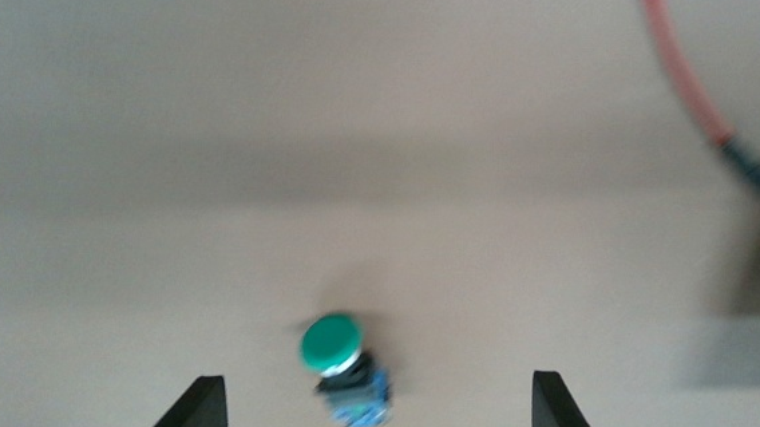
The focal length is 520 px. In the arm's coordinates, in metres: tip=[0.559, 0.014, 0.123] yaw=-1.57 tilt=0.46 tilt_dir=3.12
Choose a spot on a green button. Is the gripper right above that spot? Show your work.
Green button: pixel (332, 340)
Spot straight below the gripper: (397, 178)
Offset right in the picture: about -0.042 m
Offset up in the picture: about -0.101 m
Picture right, in the arm's axes = (cos(yaw), sin(yaw)) = (cos(-1.57), sin(-1.57)) = (0.001, -1.000)
Picture up, in the arm's axes = (-sin(yaw), cos(yaw)) = (1.000, 0.001)
Move = offset right * picture right + offset up * picture up = -0.042 * (0.001, -1.000) + (-0.101) * (1.000, 0.001) = (-0.101, 0.042) m
Goal = tip + move = (0.559, 0.014) + (-0.101, 0.042) = (0.458, 0.056) m
Length of the move = sqrt((-0.101)^2 + 0.042^2) = 0.109 m
Lined up (within 0.02 m)? 0.109 >= 0.02, so no
